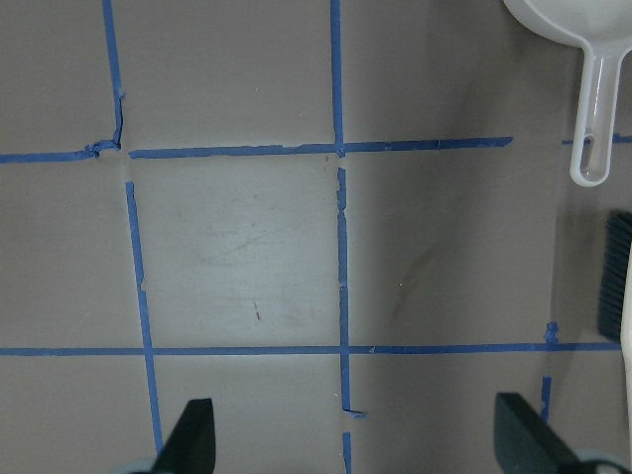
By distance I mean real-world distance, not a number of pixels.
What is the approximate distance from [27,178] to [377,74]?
411mm

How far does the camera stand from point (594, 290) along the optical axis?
520mm

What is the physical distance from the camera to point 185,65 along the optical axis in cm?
49.1

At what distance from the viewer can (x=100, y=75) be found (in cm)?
49.8

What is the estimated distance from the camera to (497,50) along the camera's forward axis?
472mm

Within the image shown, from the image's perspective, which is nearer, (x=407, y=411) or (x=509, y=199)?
(x=509, y=199)

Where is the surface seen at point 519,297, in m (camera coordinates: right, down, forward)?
(0.234, 0.070, 0.528)

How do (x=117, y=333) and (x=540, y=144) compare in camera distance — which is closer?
(x=540, y=144)

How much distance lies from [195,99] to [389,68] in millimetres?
209

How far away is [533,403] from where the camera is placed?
1.819 feet

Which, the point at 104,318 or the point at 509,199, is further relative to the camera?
the point at 104,318

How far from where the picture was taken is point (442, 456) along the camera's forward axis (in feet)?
1.892

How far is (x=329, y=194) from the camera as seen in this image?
0.513 meters

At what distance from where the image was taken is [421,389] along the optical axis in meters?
0.559

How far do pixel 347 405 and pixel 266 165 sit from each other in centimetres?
30.8

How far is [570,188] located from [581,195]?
0.57 inches

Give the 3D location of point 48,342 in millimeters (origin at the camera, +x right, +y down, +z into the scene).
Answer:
(-333, 131, 571)

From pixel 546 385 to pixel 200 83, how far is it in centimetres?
52.9

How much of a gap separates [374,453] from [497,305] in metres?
0.243

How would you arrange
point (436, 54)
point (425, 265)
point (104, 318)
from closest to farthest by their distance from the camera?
point (436, 54), point (425, 265), point (104, 318)

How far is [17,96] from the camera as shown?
508 mm

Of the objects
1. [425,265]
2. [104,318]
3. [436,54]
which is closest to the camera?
[436,54]

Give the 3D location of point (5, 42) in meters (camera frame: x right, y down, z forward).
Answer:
(-0.335, -0.211, 0.496)
